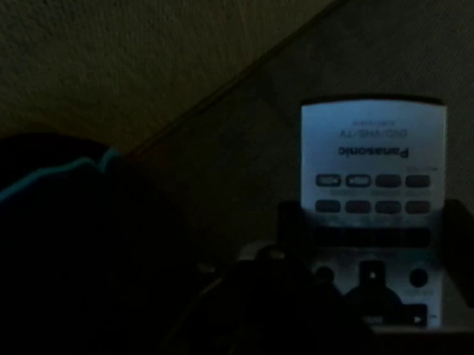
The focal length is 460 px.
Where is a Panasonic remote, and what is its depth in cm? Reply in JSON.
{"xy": [373, 195], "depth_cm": 15.9}
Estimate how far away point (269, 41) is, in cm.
35.2
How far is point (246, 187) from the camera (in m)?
0.34
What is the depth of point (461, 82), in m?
0.33
